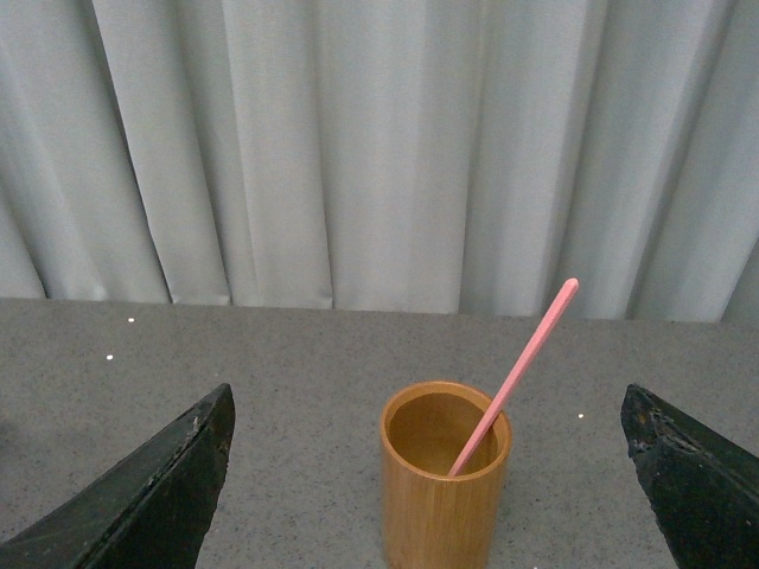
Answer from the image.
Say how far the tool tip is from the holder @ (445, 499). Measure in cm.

20.1 cm

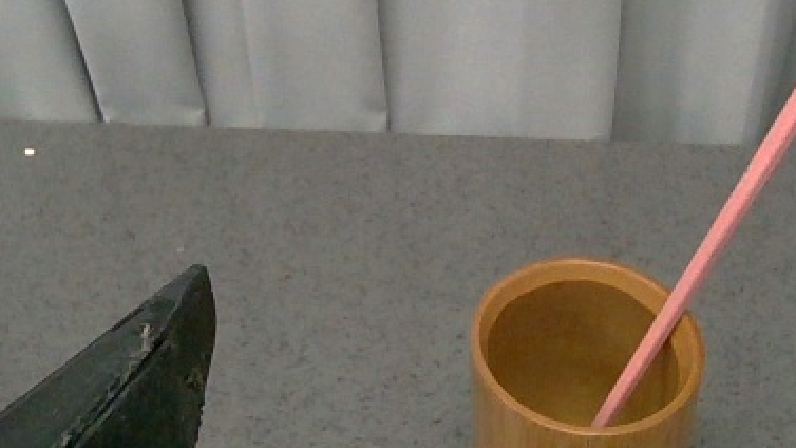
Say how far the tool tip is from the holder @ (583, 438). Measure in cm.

19.0 cm

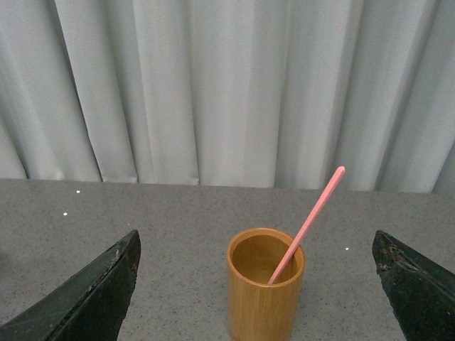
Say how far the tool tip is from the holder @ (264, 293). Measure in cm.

19.6 cm

